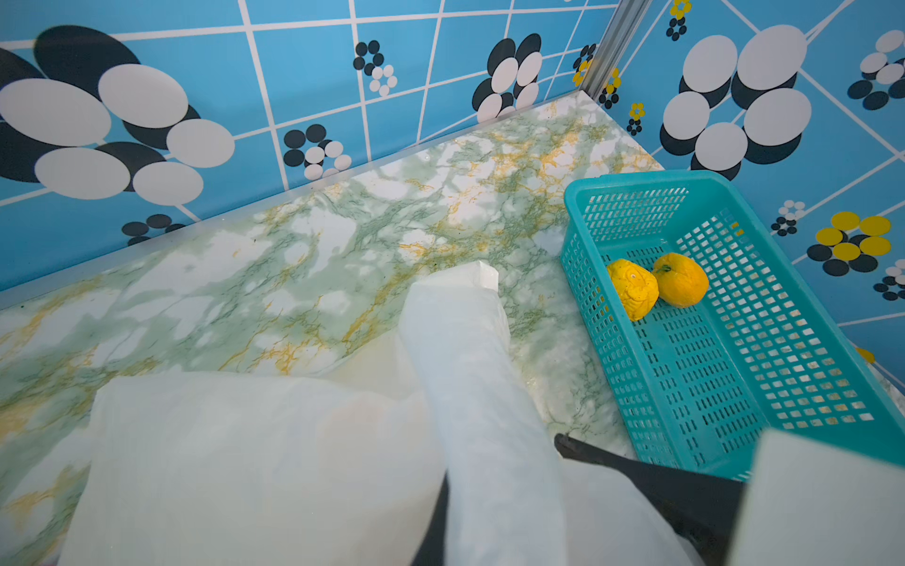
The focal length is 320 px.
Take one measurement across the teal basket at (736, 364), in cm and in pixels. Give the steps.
Actual span ≈ 25.0 cm
Opposite edges: (606, 377), (811, 293)
Apparent span = √((811 - 606)² + (377 - 293)²) = 222 px
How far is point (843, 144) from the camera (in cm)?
44.1
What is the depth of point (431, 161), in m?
0.473
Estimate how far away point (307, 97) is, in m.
0.358
